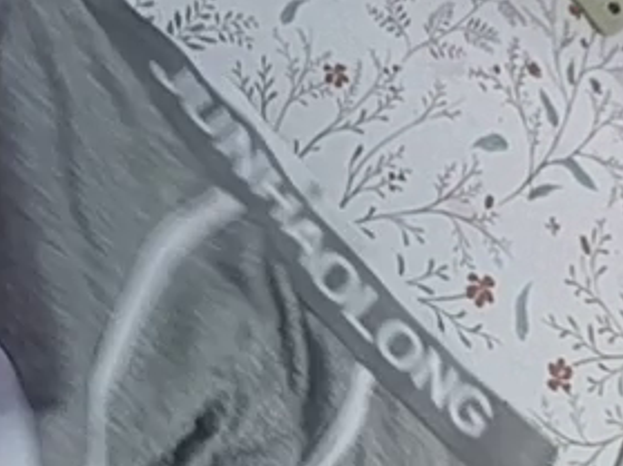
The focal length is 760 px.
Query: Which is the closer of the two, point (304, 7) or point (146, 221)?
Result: Closer: point (146, 221)
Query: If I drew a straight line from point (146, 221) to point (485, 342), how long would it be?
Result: ~167 mm
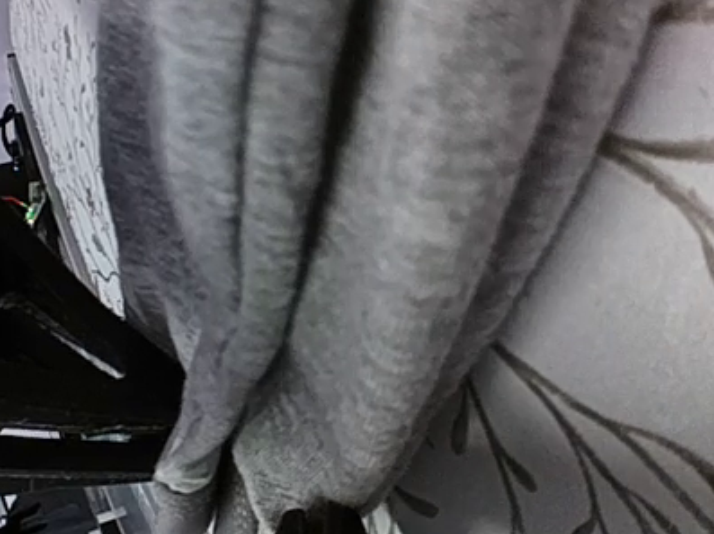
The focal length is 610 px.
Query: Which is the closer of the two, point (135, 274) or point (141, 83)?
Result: Closer: point (141, 83)
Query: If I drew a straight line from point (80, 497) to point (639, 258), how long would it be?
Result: ~3007 mm
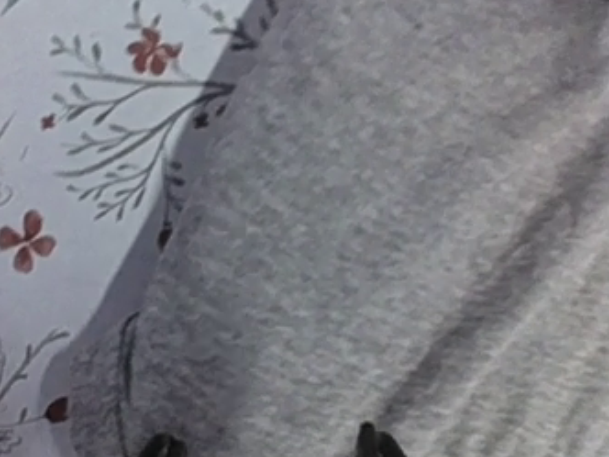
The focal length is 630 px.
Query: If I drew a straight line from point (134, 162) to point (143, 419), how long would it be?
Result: ~62 mm
